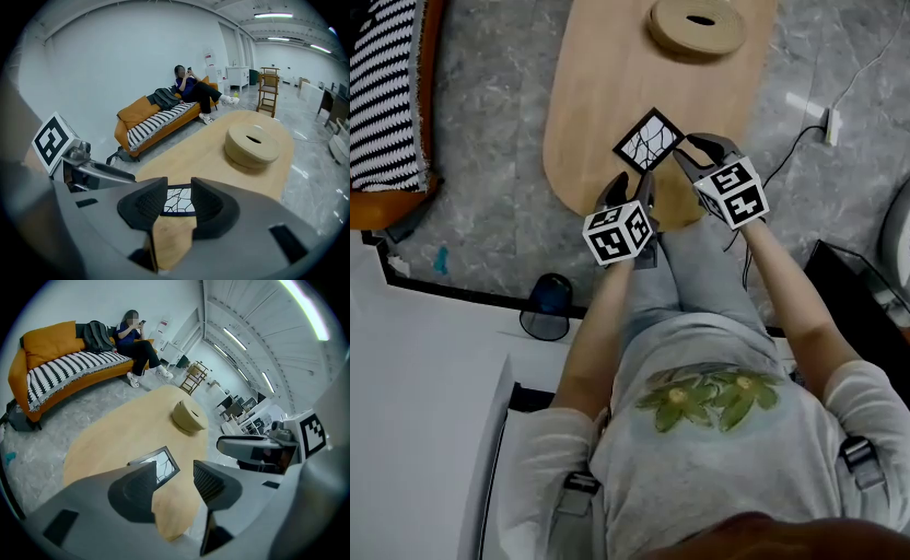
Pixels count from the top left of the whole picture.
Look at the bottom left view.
Order the spot at pixel [233, 388] and the spot at pixel [150, 458] by distance to the camera: which is closest? Tell me briefly. Looks like the spot at pixel [150, 458].
I'd like the distance from the camera to the spot at pixel [147, 390]. Tell me briefly. Depth: 4 feet.
Please report the distance between the lens and the spot at pixel [203, 349]. Tell me briefly. 13 feet from the camera.
By what amount is the spot at pixel [232, 404] deeper than the spot at pixel [219, 479]? Answer in a sentence. It's 8 feet farther away.
is the spot at pixel [109, 446] closer than 0.5 feet to the camera Nope
